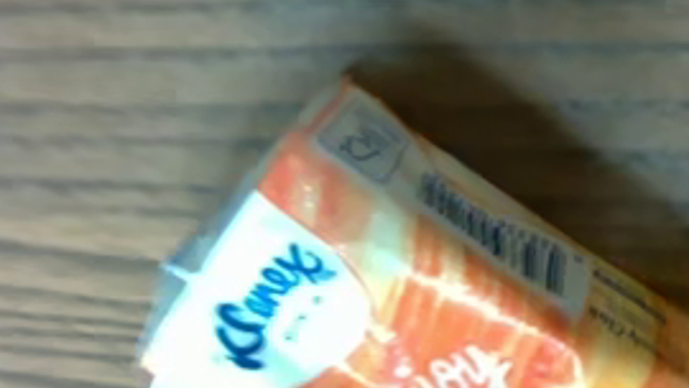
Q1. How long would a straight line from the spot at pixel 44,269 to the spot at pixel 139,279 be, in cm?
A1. 1.9

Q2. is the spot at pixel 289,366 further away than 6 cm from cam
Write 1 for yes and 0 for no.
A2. 1

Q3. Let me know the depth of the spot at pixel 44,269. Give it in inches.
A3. 6.5

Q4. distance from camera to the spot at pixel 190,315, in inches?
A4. 4.5

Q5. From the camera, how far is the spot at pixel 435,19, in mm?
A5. 126

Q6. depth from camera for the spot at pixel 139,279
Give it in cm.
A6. 16.1

